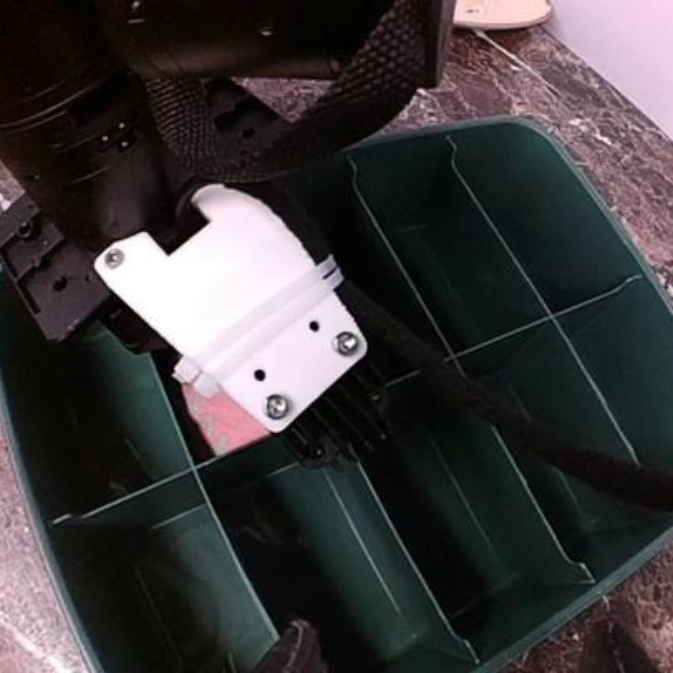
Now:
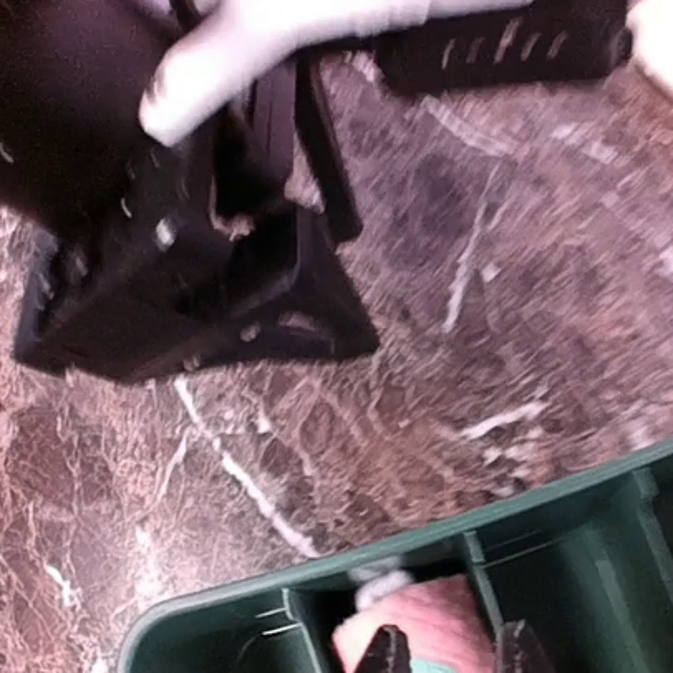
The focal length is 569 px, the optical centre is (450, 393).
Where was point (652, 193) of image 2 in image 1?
hidden
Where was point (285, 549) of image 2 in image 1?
hidden
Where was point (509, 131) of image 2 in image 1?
hidden
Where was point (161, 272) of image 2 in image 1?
moved
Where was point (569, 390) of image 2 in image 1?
hidden
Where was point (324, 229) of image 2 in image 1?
moved
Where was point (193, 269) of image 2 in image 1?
moved
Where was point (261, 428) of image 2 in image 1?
hidden
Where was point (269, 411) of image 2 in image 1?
hidden
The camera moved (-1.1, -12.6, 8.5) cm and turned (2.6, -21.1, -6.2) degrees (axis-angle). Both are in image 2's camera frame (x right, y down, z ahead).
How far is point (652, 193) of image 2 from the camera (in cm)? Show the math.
Same point in image 1: hidden, so can't triangulate
Depth ≈ 32.5 cm
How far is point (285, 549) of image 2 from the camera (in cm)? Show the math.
Same point in image 1: hidden, so can't triangulate
Depth ≈ 24.2 cm
